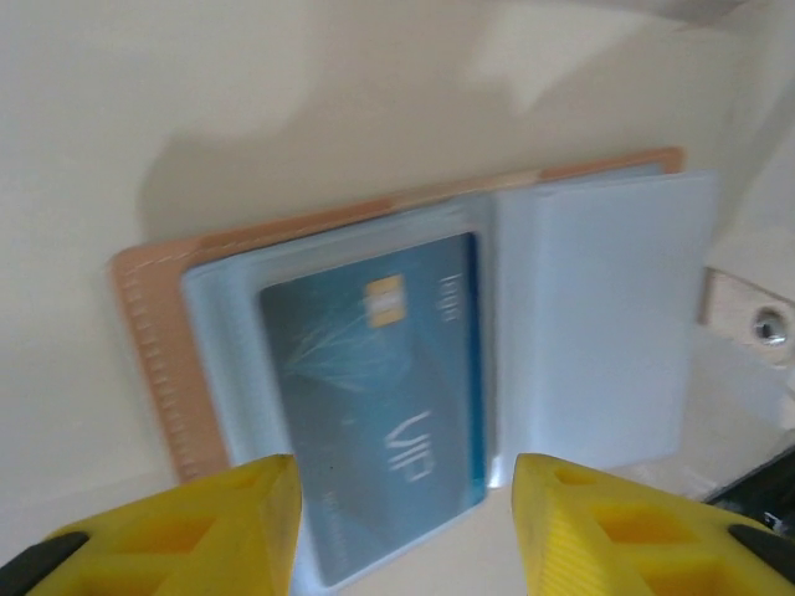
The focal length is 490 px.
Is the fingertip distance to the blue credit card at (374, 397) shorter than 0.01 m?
No.
